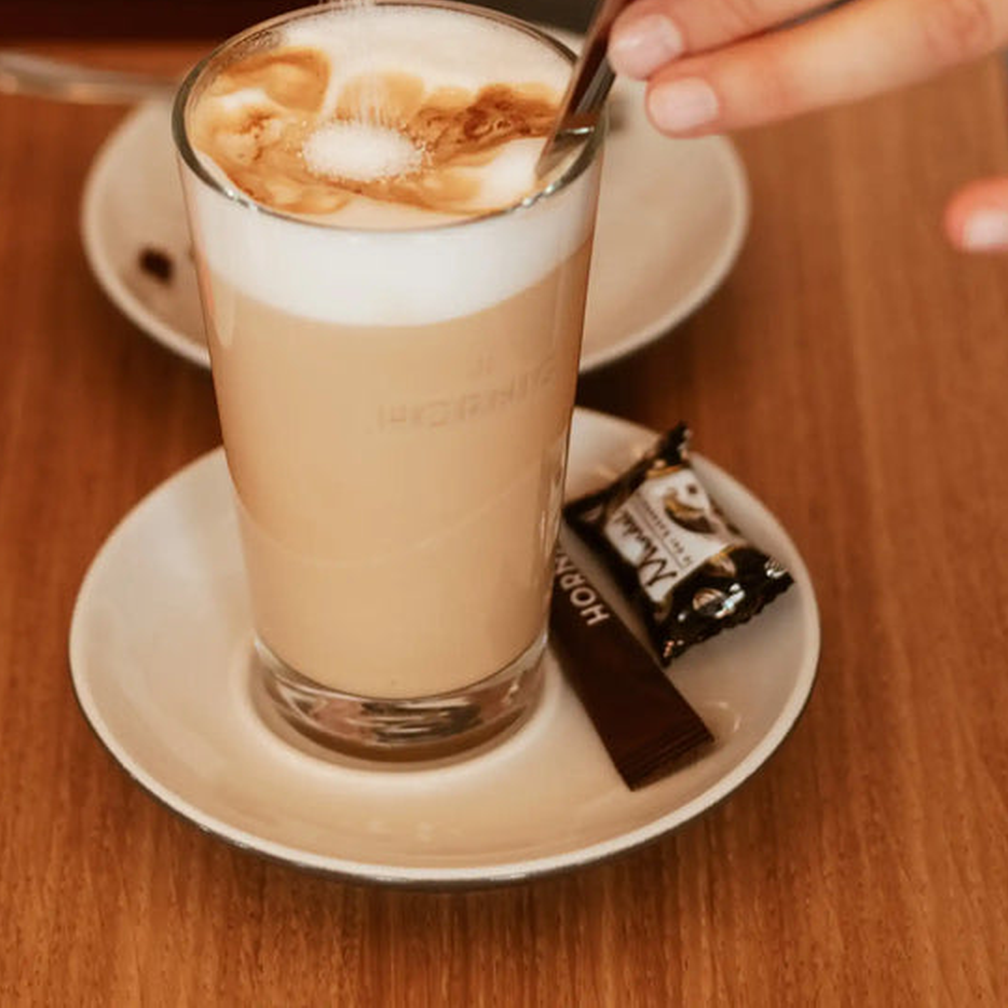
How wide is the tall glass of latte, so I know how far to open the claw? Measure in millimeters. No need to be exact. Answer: around 67 mm
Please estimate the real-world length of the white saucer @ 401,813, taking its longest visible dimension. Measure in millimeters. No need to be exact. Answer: around 138 mm
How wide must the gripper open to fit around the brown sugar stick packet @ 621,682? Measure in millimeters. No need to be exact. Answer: around 16 mm
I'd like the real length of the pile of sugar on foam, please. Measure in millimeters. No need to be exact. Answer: around 21 mm
